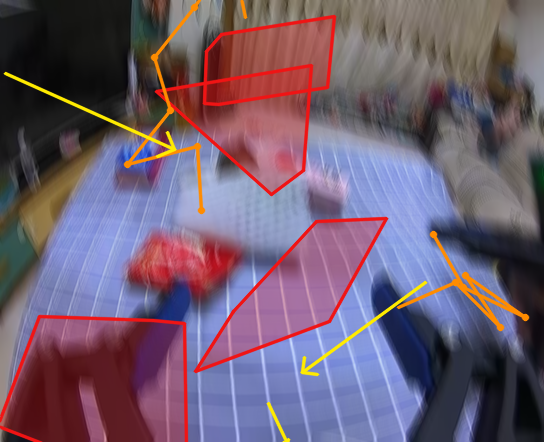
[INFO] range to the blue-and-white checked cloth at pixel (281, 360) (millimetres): 195
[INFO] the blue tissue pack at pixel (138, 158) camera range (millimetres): 339
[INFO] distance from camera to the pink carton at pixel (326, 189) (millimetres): 329
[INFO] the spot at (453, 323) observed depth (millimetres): 230
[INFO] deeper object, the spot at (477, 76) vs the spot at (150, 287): spot at (477, 76)
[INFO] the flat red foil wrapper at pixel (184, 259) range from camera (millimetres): 244
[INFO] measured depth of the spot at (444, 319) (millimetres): 234
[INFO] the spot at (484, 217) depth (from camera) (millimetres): 1115
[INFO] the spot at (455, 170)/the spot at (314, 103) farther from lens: spot at (314, 103)
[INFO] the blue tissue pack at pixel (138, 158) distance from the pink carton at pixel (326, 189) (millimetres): 267
